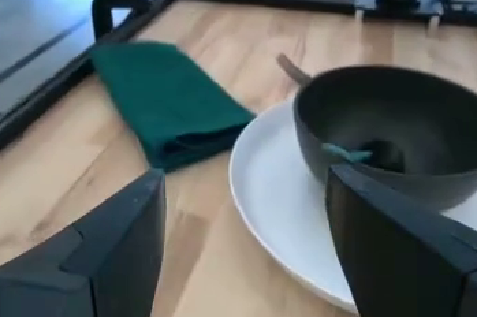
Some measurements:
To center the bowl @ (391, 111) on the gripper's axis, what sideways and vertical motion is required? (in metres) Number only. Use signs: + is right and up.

[+0.156, -0.079]

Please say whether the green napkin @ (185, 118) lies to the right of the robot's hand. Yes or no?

no

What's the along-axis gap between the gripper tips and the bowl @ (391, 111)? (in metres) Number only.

0.271

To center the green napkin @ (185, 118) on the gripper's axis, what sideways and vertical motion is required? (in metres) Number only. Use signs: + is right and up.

[-0.028, -0.103]

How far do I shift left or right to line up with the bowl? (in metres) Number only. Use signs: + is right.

+0.156

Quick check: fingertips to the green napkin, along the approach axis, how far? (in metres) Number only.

0.316

